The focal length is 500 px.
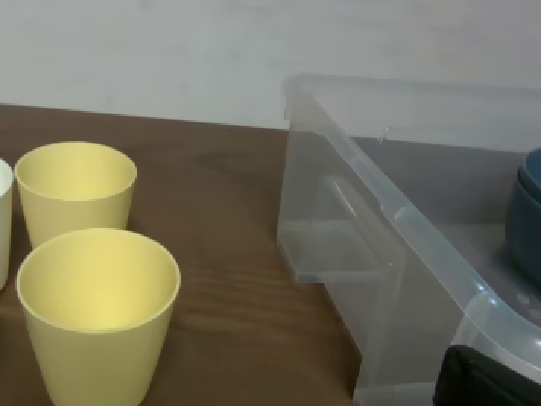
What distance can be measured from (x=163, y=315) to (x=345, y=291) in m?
0.143

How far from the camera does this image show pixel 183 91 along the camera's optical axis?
578mm

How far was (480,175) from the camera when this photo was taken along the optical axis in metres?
0.459

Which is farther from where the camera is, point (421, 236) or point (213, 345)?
point (213, 345)

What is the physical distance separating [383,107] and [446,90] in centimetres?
5.1

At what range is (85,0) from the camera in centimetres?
50.6

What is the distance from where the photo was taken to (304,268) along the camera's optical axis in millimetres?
387

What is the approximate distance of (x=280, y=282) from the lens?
1.253 ft

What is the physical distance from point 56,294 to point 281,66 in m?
0.414

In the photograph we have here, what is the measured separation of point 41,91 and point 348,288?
43.2 centimetres

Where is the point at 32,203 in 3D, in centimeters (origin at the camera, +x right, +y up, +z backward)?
(-14.0, 0.0, -27.3)

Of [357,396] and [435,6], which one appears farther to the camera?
[435,6]

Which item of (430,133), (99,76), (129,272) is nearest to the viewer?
(129,272)

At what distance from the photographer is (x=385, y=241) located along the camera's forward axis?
9.44 inches

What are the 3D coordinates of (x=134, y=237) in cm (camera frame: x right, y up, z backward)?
(-7.2, -1.9, -25.5)

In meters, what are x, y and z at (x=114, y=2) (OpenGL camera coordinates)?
(-0.168, 0.217, -0.512)

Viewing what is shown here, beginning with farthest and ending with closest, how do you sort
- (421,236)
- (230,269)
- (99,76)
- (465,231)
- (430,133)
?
(99,76) → (465,231) → (430,133) → (230,269) → (421,236)

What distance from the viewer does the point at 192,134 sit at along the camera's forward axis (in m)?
0.574

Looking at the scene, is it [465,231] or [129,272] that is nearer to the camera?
[129,272]

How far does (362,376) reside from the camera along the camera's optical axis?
28.9 centimetres

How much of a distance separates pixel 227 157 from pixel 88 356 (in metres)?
0.354

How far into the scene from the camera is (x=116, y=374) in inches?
8.90

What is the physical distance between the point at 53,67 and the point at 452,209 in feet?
1.458
